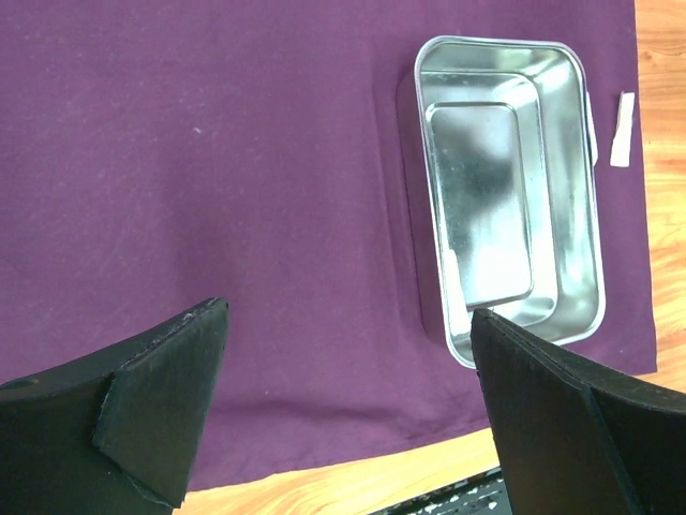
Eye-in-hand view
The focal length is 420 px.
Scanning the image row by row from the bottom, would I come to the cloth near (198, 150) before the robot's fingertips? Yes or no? No.
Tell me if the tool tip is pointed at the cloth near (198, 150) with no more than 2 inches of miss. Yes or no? No.
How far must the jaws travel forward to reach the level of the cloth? 5.9 inches.
